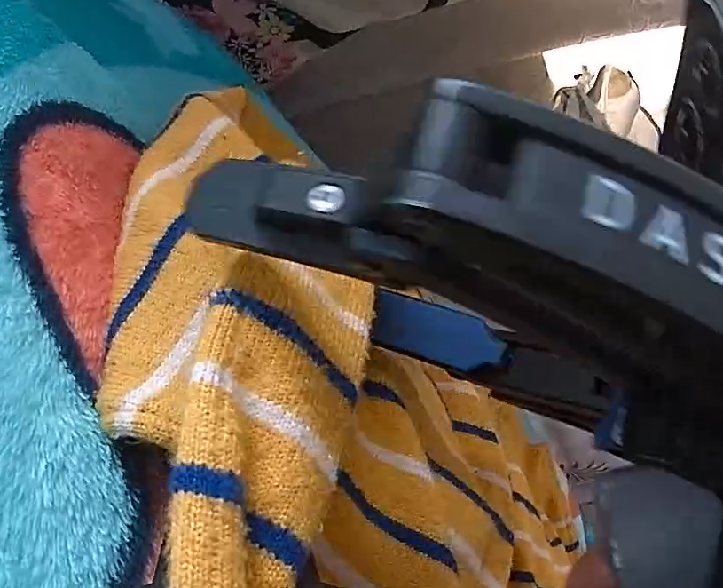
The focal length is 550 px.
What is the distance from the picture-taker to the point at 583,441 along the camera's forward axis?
0.508 metres

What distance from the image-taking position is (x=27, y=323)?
11.2 cm

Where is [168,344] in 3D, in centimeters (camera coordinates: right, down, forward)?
(-4.3, 1.1, 11.7)

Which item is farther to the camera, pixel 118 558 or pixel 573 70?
pixel 573 70

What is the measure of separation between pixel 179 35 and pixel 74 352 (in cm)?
21.4

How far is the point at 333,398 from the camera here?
121 mm

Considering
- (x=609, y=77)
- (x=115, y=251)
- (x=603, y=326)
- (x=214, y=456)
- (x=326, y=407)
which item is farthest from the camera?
(x=609, y=77)

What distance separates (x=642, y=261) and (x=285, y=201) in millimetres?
61

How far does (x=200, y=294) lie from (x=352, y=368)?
0.130 feet

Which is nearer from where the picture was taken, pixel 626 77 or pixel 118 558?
pixel 118 558

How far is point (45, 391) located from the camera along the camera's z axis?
108 mm

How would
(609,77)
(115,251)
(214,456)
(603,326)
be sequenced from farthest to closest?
(609,77), (115,251), (214,456), (603,326)

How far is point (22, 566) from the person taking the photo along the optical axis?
8.1 centimetres

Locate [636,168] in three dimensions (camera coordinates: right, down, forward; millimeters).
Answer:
(38, -18, 66)

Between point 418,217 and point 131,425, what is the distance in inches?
3.11

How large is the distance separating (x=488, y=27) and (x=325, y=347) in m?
0.299

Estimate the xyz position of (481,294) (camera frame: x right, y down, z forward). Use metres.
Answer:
(0.019, 0.000, 0.084)

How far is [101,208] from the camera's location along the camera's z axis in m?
0.156

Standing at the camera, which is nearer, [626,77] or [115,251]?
[115,251]

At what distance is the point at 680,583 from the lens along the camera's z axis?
0.275ft

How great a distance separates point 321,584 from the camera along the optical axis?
0.314ft

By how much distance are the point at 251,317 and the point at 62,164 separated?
0.089m

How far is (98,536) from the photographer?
100mm
